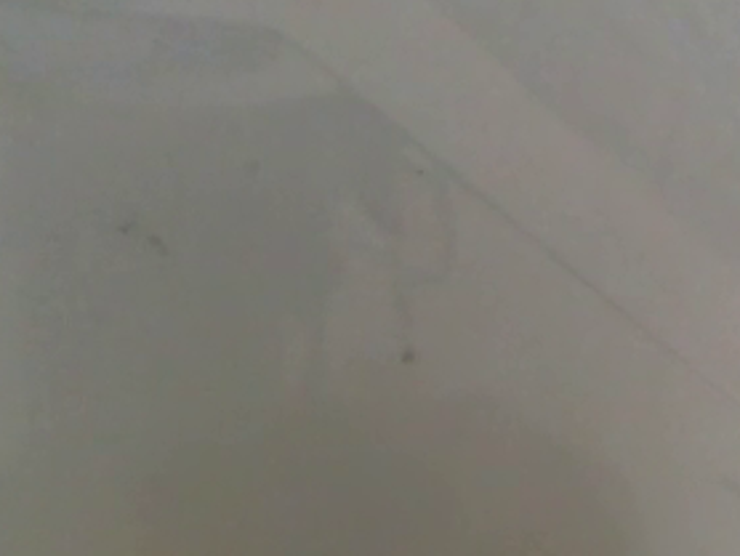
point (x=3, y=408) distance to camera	3.3 inches.
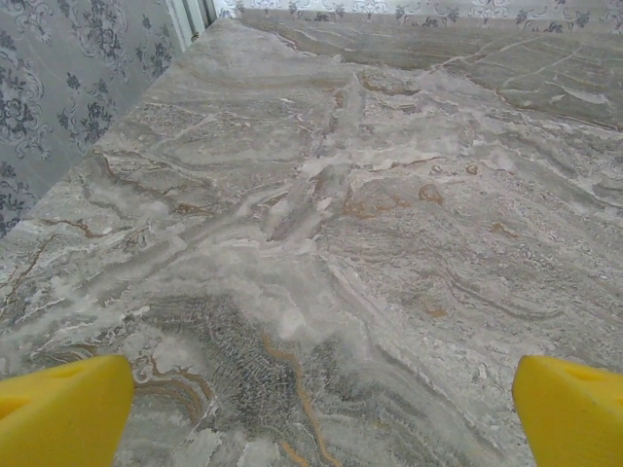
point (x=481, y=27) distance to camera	14.1 inches.
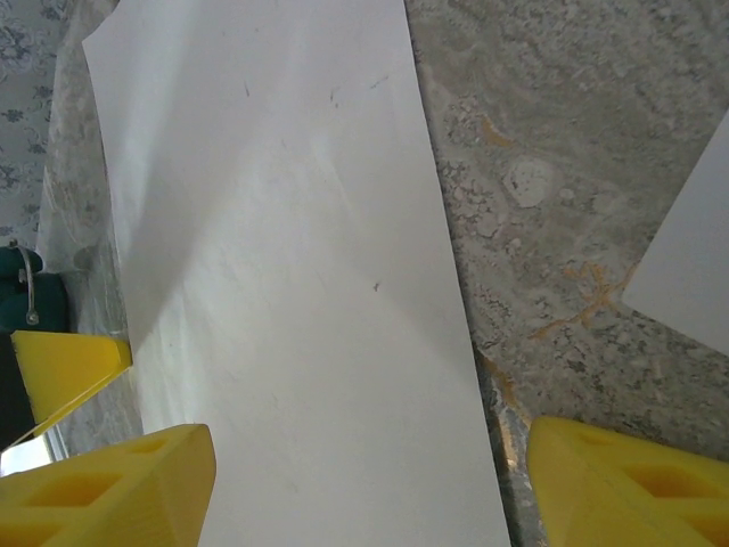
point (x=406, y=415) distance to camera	4.8 inches.
